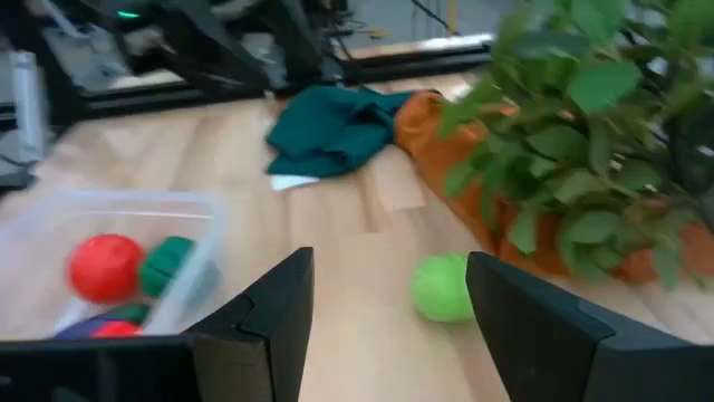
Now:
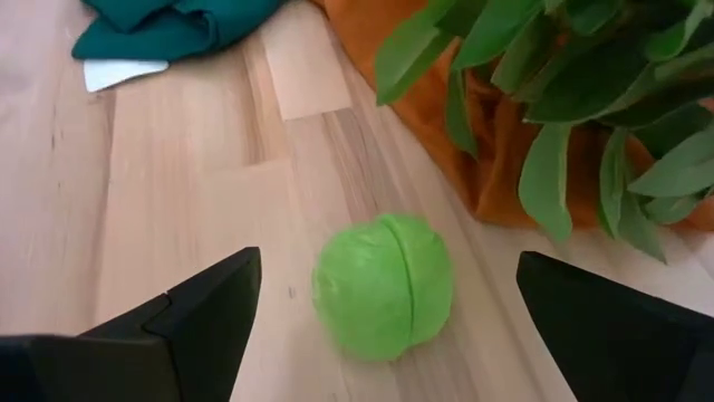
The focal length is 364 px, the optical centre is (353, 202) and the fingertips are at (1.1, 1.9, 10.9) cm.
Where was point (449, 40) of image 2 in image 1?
[478, 173]
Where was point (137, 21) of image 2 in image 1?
[302, 155]
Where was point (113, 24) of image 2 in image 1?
[288, 156]
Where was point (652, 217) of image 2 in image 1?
[597, 264]
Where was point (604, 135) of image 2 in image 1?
[560, 217]
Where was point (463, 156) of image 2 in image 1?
[492, 234]
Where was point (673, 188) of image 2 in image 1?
[587, 237]
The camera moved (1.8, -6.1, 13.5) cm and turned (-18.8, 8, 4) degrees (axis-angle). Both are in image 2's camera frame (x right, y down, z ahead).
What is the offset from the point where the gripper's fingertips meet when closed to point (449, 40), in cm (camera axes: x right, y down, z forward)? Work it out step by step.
Same point in image 1: (478, 173)
Lens distortion: small
With the camera's turn undone = (478, 173) rotated by (18.8, -8, -4) degrees = (425, 41)
Shift in x = 425 - 449 = -24 px
Pixels from centre = 425 - 353 = 72 px
Depth = (focal length * move right - pixels from centre * move ahead) / shift = (364 * 1.8 - 72 * 13.5) / (-24) = (655.2 - 972) / (-24) = -316.8 / (-24) = 13.2 cm
Right of the camera = (x - centre x) * depth / focal length = (449 - 353) * 13.2 / 364 = 3.5 cm
Down from the camera = (y - centre y) * depth / focal length = (40 - 202) * 13.2 / 364 = -5.9 cm
Offset = (right, down, depth) - fingertips = (3.5, -5.9, 13.2) - (1.1, 1.9, 10.9) = (2.4, -7.8, 2.3) cm
Between the fingers? no
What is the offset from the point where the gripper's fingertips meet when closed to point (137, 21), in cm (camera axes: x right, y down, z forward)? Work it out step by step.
Same point in image 1: (302, 155)
Lens distortion: small
With the camera's turn undone = (302, 155) rotated by (18.8, -8, -4) degrees = (232, 26)
Shift in x = 232 - 137 = 95 px
Pixels from centre = 232 - 353 = -121 px
Depth = (focal length * move right - pixels from centre * move ahead) / shift = (364 * 1.8 - (-121) * 13.5) / 95 = (655.2 - (-1633.5)) / 95 = 2288.7 / 95 = 24.1 cm
Right of the camera: about -14.5 cm
Down from the camera: about -12.2 cm
Offset = (right, down, depth) - fingertips = (-14.5, -12.2, 24.1) - (1.1, 1.9, 10.9) = (-15.6, -14.1, 13.2) cm
Between the fingers? no
